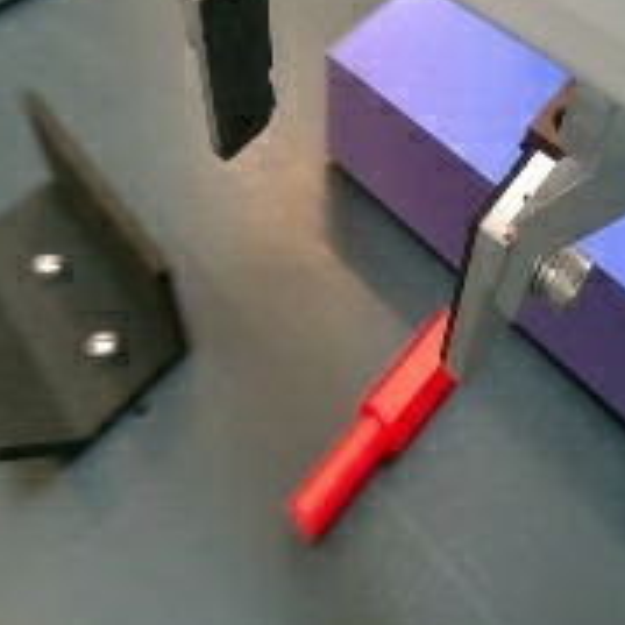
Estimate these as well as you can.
[request] Which is closer to where the photo was taken from, the spot at (556, 357) or the spot at (68, 549)?
[reply] Between the spot at (556, 357) and the spot at (68, 549), the one closer to the camera is the spot at (68, 549).
[request] How far from the camera would you say the spot at (403, 103) is? Measure in centimeters. No need to be exact.
[reply] The photo places the spot at (403, 103) at a depth of 26 centimetres.
[request] Tell which is farther away: the spot at (469, 602) or the spot at (343, 89).
[reply] Of the spot at (469, 602) and the spot at (343, 89), the one farther from the camera is the spot at (343, 89).
[request] Between the spot at (204, 420) and the spot at (343, 89), how far is it? Measure in centimeters. No need to be exact.
[reply] The direct distance between the spot at (343, 89) and the spot at (204, 420) works out to 14 centimetres.
[request] Is the spot at (204, 420) less than 60 centimetres from the camera? (Y/N)
[reply] Y
